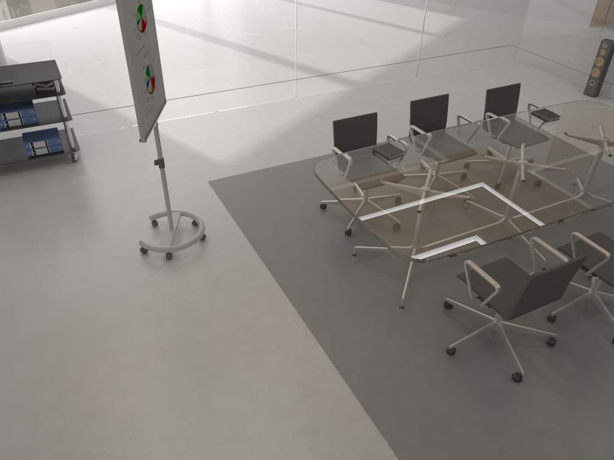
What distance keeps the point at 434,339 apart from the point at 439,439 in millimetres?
736

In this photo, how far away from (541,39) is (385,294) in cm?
572

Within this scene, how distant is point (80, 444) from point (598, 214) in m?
4.42

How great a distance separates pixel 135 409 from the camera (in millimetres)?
3004

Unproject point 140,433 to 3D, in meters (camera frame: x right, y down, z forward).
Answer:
(-0.90, 1.11, 2.88)

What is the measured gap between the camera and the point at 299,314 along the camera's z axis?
3632 millimetres

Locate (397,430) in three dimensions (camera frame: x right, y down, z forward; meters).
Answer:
(0.50, 1.10, 2.93)

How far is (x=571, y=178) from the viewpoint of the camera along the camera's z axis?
12.4 feet

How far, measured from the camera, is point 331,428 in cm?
293

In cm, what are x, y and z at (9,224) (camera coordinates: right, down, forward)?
(-247, -4, 441)

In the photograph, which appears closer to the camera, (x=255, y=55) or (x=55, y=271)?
(x=55, y=271)

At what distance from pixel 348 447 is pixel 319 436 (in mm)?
163

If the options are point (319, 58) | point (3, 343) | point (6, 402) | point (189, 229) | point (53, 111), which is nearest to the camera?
point (6, 402)

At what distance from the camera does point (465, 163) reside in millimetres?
3925

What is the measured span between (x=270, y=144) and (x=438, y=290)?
265 cm

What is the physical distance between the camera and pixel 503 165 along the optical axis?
3.91 meters

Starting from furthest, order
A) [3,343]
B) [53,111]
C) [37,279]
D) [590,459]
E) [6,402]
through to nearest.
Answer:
[53,111] → [37,279] → [3,343] → [6,402] → [590,459]

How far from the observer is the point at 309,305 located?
12.1 ft

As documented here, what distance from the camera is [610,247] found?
3.61m

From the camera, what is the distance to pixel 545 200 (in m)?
3.53

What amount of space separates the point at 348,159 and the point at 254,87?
2901mm

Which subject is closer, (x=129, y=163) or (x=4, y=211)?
(x=4, y=211)

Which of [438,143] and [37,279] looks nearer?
[37,279]
